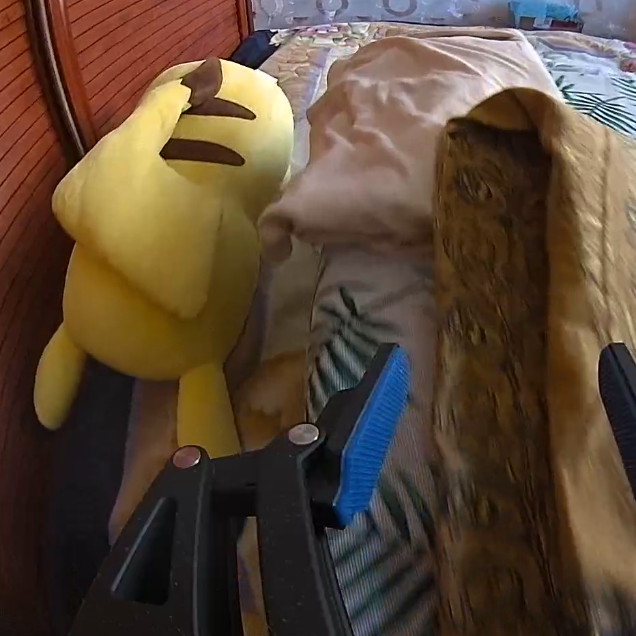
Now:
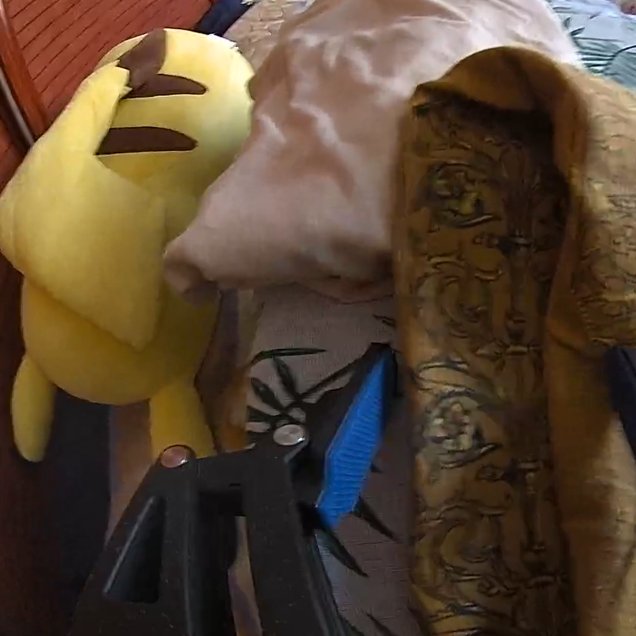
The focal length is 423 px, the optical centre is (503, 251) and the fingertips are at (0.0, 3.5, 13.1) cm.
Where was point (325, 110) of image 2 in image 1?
[383, 131]
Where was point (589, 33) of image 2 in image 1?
[577, 88]
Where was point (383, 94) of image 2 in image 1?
[424, 122]
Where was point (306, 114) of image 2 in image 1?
[368, 132]
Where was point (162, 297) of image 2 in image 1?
[211, 282]
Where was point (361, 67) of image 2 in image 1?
[407, 104]
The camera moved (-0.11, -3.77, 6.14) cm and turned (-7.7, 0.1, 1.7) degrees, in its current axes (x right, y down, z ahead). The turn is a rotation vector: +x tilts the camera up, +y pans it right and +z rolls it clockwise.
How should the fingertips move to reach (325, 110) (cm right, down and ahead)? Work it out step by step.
Match in image 1: (383, 131)
Lens distortion: too large to triangulate
Estimated depth ≈ 14.0 cm
Right of the camera ≈ -6.6 cm
Down from the camera ≈ -5.2 cm
Offset = (right, down, depth) − fingertips = (-6.6, -5.2, 14.0) − (0.0, 3.5, 13.1) = (-6.6, -8.7, 0.9) cm
Would closing now pinch that exact spot? no
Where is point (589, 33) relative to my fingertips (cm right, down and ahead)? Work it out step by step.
Match in image 1: (577, 88)
Lens distortion: too large to triangulate
Estimated depth ≈ 27.9 cm
Right of the camera ≈ 6.3 cm
Down from the camera ≈ -16.2 cm
Offset = (right, down, depth) − fingertips = (6.3, -16.2, 27.9) − (0.0, 3.5, 13.1) = (6.3, -19.7, 14.8) cm
Would closing now pinch that exact spot? no
